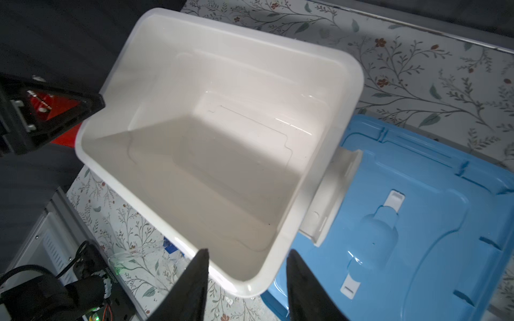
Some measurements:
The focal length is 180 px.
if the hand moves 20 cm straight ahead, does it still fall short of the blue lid no
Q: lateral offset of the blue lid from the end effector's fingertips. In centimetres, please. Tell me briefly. Estimate: 25.0 cm right.
